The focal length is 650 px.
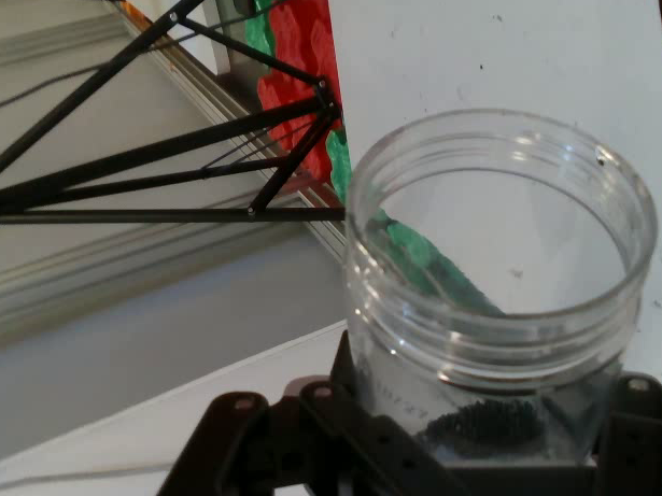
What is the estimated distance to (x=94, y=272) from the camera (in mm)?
990

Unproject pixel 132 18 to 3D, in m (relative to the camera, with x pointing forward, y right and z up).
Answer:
(2.510, -0.755, 0.877)

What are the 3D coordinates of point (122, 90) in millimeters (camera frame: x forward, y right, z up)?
(1940, -617, 465)

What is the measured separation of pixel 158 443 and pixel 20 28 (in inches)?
103.56

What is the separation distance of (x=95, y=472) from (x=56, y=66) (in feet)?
6.649

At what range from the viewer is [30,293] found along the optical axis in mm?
967

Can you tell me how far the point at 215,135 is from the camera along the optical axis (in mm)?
817

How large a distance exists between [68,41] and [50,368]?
83.91 inches

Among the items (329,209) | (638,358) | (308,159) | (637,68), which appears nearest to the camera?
(637,68)

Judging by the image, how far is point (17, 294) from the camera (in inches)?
37.97

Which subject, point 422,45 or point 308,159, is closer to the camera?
point 422,45

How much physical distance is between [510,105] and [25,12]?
3.196 meters

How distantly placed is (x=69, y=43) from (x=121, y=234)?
1.909 meters

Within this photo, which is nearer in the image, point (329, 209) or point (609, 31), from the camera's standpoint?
point (609, 31)

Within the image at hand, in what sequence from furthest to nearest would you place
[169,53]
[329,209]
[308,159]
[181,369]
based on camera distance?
[169,53] → [308,159] → [181,369] → [329,209]

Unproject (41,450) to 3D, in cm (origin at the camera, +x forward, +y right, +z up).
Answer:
(74.8, -32.8, -23.0)

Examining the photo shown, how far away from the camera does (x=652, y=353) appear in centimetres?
39.6

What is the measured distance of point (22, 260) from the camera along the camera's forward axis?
3.416 feet

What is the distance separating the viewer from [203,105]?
64.63 inches

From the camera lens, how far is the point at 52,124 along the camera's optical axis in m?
0.755

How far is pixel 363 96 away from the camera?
2.142 feet

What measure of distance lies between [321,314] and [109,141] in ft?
3.231
